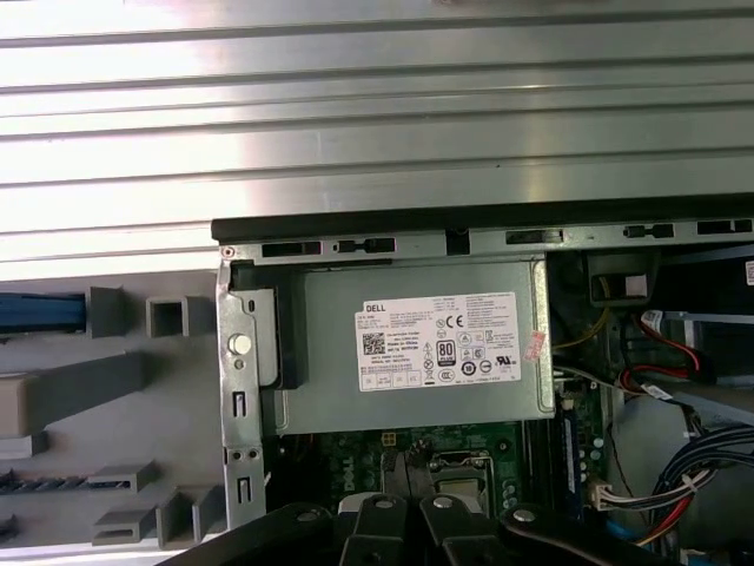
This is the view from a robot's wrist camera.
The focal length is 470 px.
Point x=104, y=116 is 0.0 centimetres above the table.
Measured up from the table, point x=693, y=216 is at 16.5 centimetres.
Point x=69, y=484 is 1.7 centimetres above the table.
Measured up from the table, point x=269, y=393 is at 15.6 centimetres.
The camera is 37.6 centimetres above the table.
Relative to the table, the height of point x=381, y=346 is 15.5 centimetres.
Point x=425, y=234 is 16.6 centimetres above the table.
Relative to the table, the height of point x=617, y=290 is 14.8 centimetres.
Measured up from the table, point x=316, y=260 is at 16.5 centimetres.
